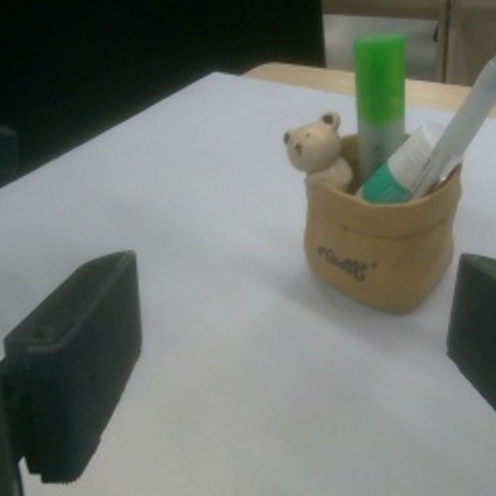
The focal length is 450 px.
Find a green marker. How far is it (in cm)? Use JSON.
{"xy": [379, 87], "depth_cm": 22.2}
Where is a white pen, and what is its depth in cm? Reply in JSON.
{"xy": [478, 102], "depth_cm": 17.3}
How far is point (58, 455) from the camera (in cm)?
6.8
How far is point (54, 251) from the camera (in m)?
0.37
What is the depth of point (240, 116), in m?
0.50
